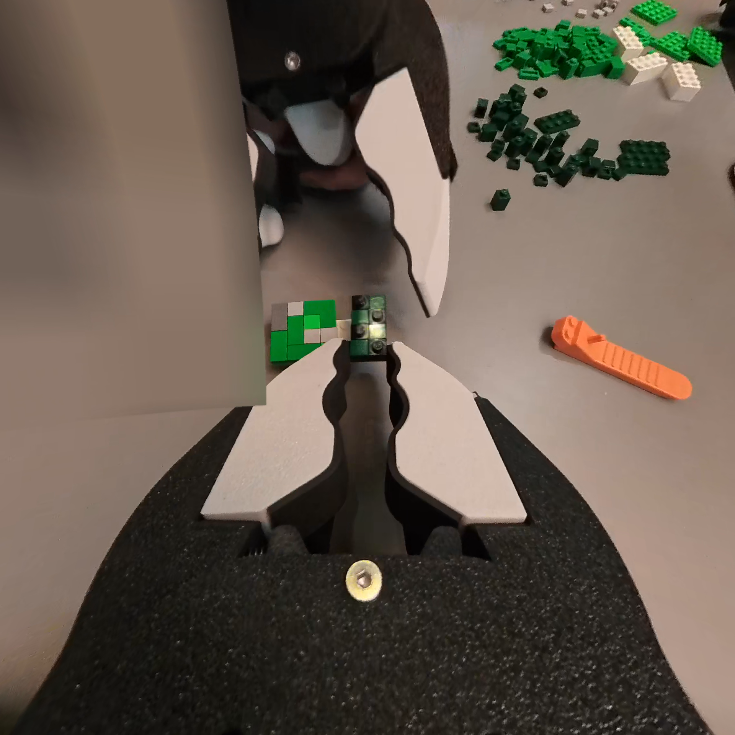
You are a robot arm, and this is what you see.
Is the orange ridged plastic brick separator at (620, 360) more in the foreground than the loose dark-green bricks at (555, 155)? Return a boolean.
True
